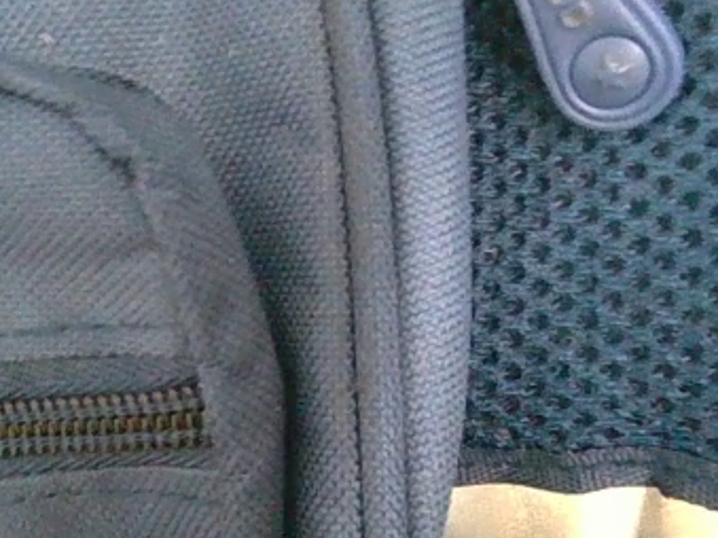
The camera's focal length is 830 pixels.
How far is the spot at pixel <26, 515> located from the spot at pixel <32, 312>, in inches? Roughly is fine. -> Roughly 1 in in a straight line.
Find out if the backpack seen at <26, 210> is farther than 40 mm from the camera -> yes
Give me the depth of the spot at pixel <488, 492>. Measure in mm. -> 105 mm.
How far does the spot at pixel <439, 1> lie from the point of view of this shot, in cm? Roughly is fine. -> About 9 cm from the camera.
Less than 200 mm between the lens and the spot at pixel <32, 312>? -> yes
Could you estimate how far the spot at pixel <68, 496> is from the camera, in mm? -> Depth: 92 mm.
